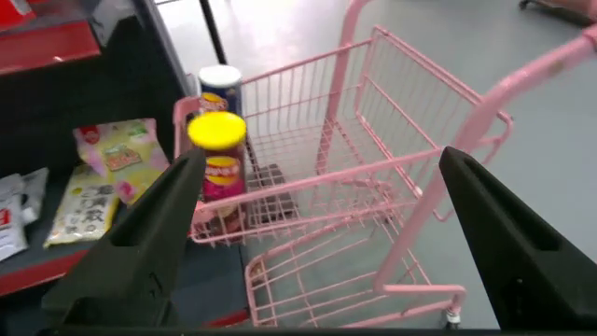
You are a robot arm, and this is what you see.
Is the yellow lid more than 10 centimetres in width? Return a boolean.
False

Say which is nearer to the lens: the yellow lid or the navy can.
The yellow lid.

